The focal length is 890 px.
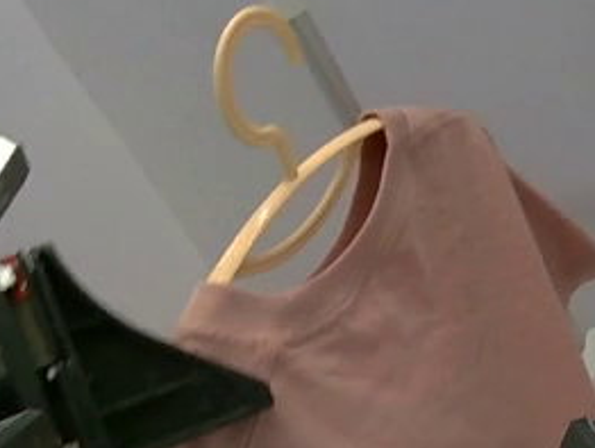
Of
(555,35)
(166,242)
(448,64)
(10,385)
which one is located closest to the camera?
(10,385)

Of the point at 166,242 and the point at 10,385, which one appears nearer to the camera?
the point at 10,385

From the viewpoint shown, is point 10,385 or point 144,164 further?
point 144,164

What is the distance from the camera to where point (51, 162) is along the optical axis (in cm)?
105.6

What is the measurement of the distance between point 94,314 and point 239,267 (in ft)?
0.26

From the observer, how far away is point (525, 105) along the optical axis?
0.83 m

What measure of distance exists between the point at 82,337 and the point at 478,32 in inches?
21.64

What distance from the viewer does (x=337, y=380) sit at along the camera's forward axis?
1.452 ft

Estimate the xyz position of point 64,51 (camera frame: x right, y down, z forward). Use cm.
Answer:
(-27.6, -20.2, 110.9)

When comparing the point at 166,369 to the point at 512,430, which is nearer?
the point at 166,369

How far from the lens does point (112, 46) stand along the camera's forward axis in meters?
1.06

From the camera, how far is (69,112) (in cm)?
108.8

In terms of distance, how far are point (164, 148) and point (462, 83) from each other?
16.19 inches

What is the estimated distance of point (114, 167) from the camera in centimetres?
111.3

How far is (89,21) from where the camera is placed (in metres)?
1.06

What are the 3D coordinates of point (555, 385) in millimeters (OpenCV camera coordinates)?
(154, 96, 517)

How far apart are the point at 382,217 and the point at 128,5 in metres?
0.64

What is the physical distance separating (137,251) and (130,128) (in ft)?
0.49

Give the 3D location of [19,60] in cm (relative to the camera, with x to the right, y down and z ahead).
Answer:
(-31.5, -18.3, 105.7)

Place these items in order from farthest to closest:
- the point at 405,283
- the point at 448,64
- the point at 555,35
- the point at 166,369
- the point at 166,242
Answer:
the point at 166,242
the point at 448,64
the point at 555,35
the point at 405,283
the point at 166,369

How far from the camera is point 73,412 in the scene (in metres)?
0.36

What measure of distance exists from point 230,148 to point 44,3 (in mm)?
274

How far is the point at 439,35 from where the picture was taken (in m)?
0.84
